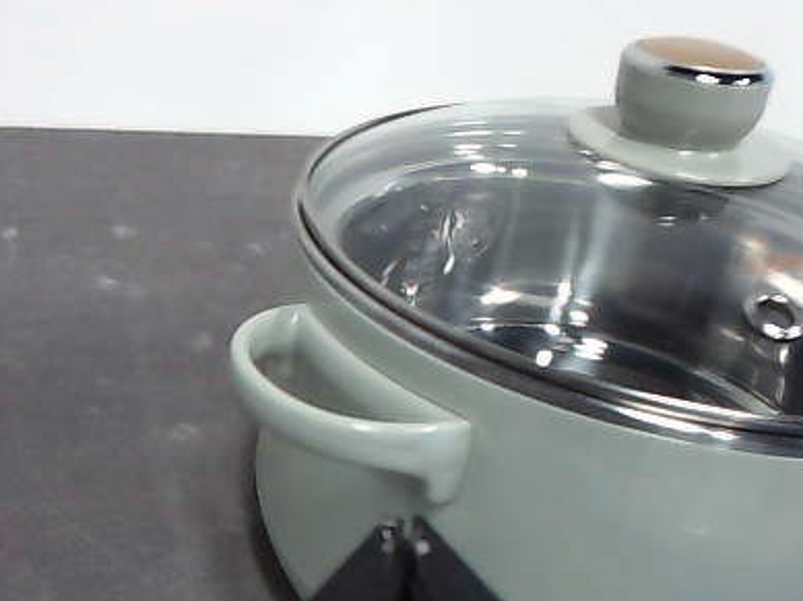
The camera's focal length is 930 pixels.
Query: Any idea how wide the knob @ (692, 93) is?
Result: 0.043 meters
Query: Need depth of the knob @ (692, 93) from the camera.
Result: 0.275 meters
